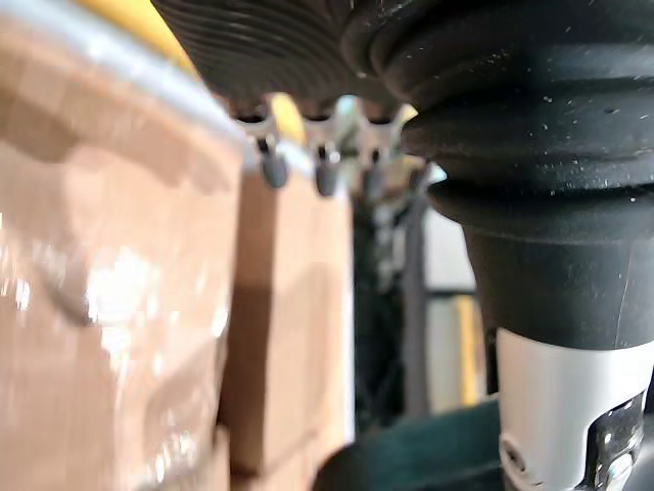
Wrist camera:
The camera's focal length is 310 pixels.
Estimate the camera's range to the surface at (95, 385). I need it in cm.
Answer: approx. 11.9cm
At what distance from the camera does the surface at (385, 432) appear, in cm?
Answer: approx. 9.3cm
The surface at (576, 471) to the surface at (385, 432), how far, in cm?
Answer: approx. 4.7cm
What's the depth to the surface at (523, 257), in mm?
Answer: approx. 58mm
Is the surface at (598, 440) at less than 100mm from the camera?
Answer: yes
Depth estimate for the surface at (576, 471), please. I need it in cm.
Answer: approx. 6.2cm
